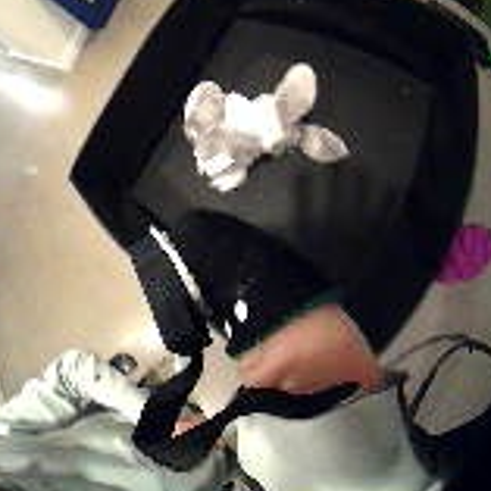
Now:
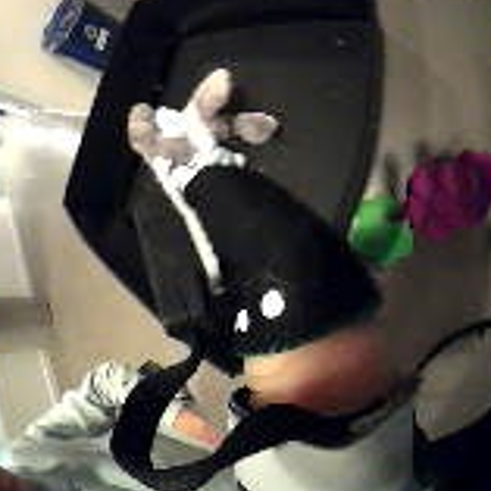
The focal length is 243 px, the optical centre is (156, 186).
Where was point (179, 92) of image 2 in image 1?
[234, 74]
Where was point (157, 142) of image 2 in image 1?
[221, 134]
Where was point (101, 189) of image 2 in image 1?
[117, 166]
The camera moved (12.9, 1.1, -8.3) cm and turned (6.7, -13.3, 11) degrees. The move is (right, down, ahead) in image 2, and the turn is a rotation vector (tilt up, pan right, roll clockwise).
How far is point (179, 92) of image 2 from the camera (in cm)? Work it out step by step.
In image 1: (234, 74)
Lens distortion: too large to triangulate
Estimated depth: about 43.2 cm
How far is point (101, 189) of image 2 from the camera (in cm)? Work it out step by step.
In image 1: (117, 166)
Lens distortion: small
With the camera's turn undone = (117, 166) rotated by (-6.7, 13.3, -11) degrees = (173, 197)
Disparity in x = 173 - 101 = 72 px
Pixels from centre = 173 - 156 = 17 px
Depth = (focal length * move right - pixels from centre * move ahead) / disparity = (243 * 12.9 - 17 * (-8.3)) / 72 = (3134.7 - (-141.1)) / 72 = 3275.8 / 72 = 45.5 cm
